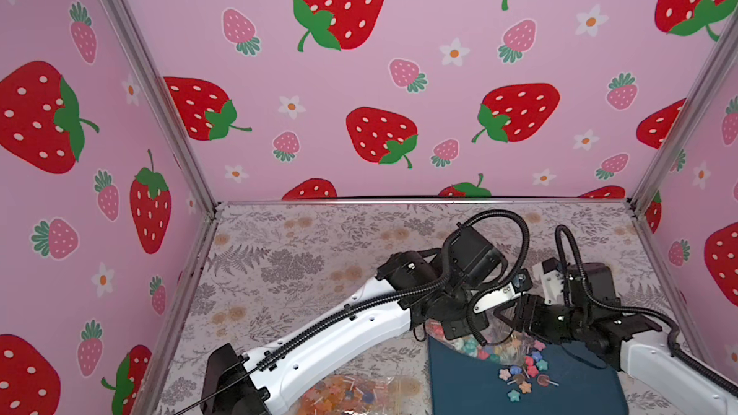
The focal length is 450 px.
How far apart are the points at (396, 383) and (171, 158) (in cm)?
76.6
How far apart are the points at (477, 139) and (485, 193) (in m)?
0.194
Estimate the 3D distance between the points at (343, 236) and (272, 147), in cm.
28.8
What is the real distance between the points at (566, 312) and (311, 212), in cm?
73.6
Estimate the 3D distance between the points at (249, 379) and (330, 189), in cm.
86.8
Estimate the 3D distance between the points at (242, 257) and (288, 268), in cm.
12.5
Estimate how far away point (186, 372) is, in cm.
94.3
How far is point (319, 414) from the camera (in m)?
0.857
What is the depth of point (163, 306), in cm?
105.3
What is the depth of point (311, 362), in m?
0.464
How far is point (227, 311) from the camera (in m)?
1.031
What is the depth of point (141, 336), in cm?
102.3
